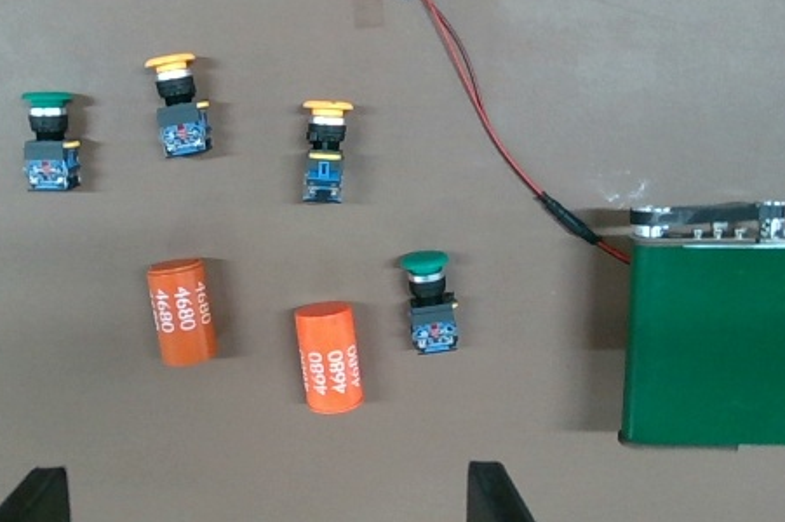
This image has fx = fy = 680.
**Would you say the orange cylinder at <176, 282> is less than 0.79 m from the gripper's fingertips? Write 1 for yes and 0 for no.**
1

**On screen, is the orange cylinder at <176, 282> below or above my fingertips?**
above

